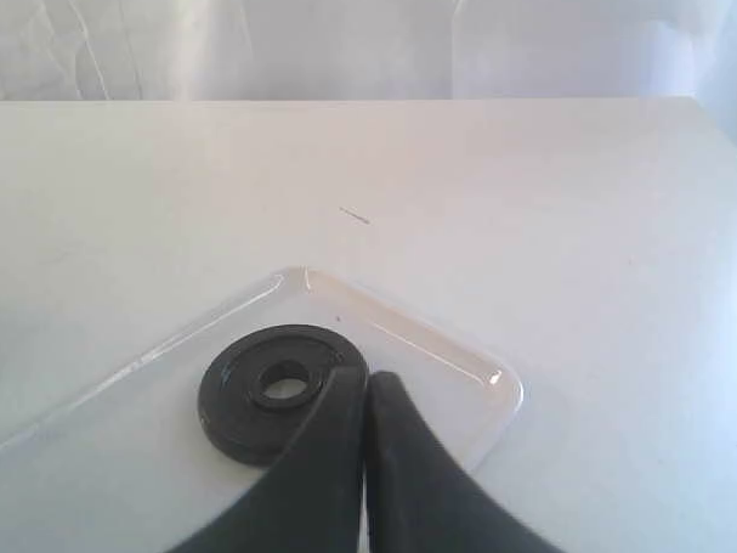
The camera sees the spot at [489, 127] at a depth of 0.689 m.
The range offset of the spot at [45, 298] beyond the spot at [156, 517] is 0.158 m.
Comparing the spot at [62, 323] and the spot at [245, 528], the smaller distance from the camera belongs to the spot at [245, 528].
